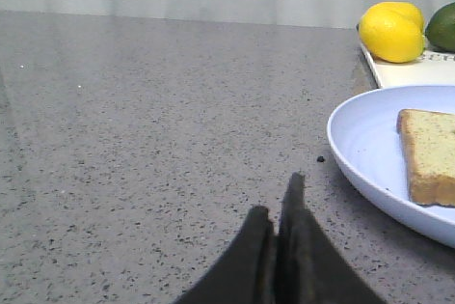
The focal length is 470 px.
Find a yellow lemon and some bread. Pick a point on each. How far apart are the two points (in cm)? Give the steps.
Yellow lemon: at (390, 35), depth ≈ 54.3 cm
Bread: at (450, 174), depth ≈ 27.7 cm
Gap across the image ≈ 13.9 cm
Depth gap = 54.3 - 27.7 = 26.6 cm
Straight-line distance = √(gap across the image² + depth gap²) = √(13.9² + 26.6²) = 30.0 cm
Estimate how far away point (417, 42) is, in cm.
55.2
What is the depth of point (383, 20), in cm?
54.8
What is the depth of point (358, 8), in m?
0.76
